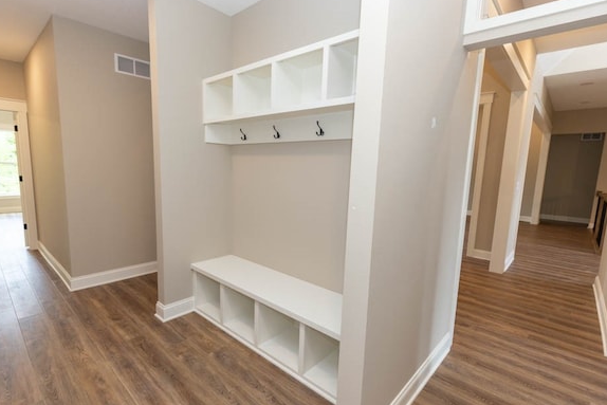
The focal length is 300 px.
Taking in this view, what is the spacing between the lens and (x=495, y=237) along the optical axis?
4113mm

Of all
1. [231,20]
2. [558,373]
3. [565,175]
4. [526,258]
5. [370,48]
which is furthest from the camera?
[565,175]

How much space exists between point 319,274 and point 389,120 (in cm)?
141

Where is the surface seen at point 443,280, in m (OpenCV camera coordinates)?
(0.96, 0.54, 2.10)

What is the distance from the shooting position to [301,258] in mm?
2434

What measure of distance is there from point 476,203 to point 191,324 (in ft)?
14.3

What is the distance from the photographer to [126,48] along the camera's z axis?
330 centimetres

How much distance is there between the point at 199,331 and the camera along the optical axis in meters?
2.42

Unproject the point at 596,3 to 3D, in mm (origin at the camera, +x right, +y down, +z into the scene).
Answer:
(1292, -876, 1414)

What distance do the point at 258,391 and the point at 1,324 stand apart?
2311 mm

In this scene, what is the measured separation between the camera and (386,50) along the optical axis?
1.19m

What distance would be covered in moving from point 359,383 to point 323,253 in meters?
1.04

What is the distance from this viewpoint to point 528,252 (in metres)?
5.30

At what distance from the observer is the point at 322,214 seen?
2.27m

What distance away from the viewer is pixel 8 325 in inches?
93.1

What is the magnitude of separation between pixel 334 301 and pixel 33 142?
15.0ft

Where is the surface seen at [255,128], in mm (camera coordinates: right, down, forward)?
(-427, -645, 2642)

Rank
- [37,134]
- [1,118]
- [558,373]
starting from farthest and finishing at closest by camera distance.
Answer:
1. [1,118]
2. [37,134]
3. [558,373]

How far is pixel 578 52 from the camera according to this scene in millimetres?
4608

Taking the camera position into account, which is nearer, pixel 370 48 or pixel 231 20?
pixel 370 48

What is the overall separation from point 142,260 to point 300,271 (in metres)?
2.27

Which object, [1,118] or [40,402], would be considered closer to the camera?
[40,402]

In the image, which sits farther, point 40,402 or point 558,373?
point 558,373
